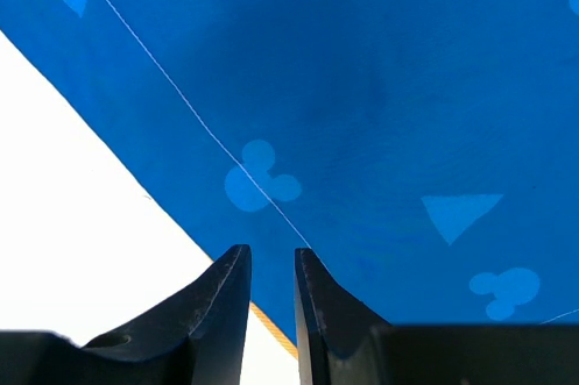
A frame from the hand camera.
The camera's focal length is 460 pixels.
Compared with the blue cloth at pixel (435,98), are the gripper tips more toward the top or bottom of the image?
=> Bottom
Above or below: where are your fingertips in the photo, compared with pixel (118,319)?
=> Above
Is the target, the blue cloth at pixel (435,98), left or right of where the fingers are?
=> Right
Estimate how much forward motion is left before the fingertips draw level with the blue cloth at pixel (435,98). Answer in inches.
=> 2.7in
